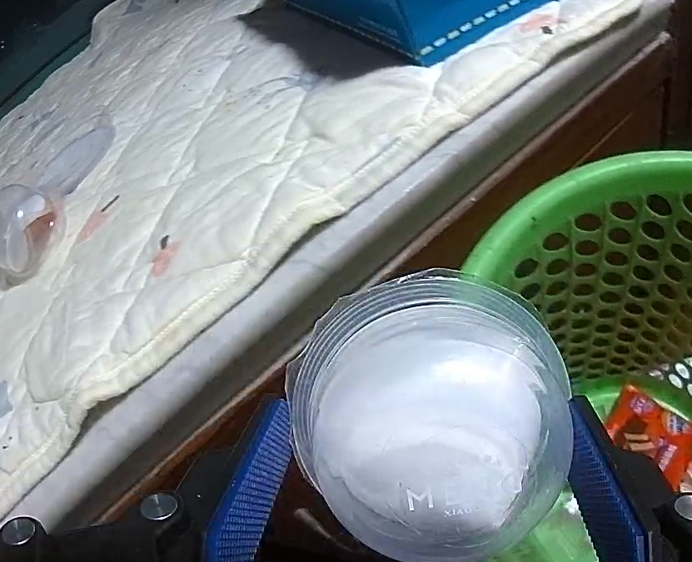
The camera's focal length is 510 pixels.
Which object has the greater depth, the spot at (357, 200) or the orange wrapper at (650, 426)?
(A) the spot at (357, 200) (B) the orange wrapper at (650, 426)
B
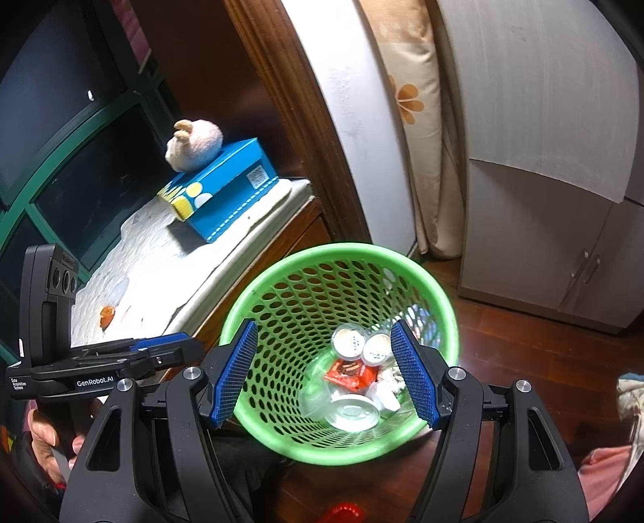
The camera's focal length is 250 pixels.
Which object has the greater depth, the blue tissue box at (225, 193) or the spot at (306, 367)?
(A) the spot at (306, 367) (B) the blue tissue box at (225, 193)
A
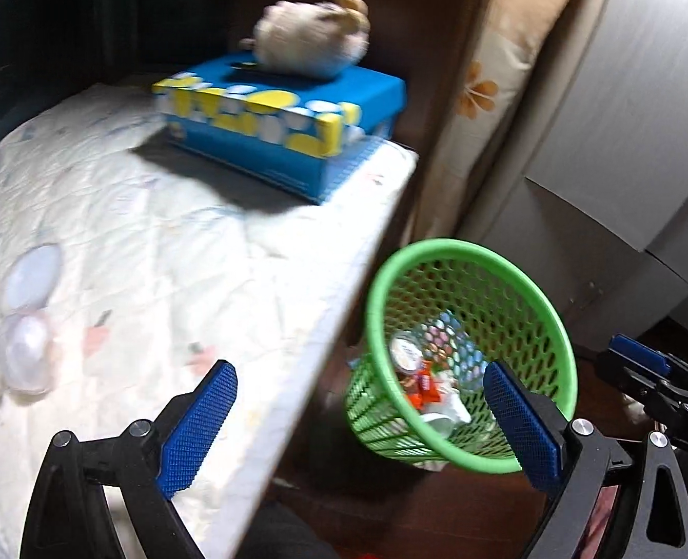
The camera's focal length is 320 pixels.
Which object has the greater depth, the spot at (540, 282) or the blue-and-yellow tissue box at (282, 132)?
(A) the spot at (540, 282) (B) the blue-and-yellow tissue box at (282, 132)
A
